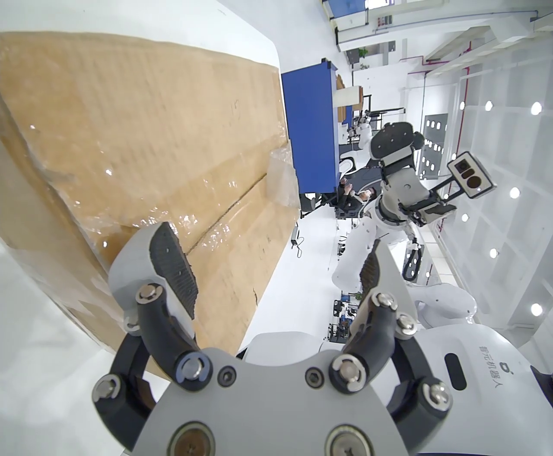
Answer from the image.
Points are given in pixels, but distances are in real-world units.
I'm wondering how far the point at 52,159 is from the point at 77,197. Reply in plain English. The distance separating the point at 77,197 and the point at 52,159 is roughly 15 millimeters.
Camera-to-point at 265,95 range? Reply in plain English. The z-distance from the camera to the point at 265,95 is 237 millimeters.
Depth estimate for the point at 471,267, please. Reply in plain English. The estimated depth of the point at 471,267 from the camera is 7133 millimeters.
